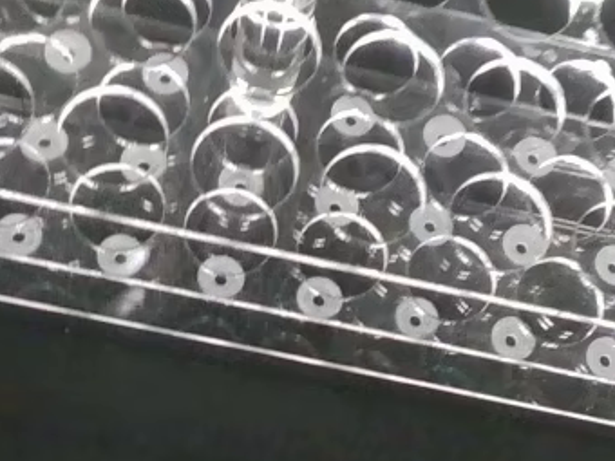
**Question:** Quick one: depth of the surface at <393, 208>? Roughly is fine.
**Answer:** 23 cm

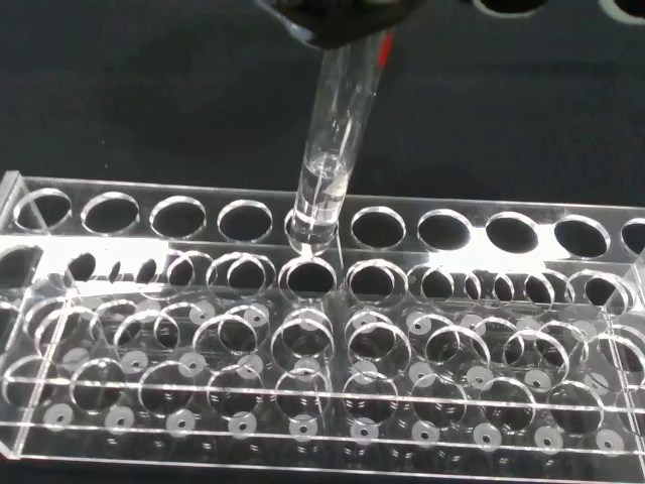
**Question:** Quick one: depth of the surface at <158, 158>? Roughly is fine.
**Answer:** 34 cm

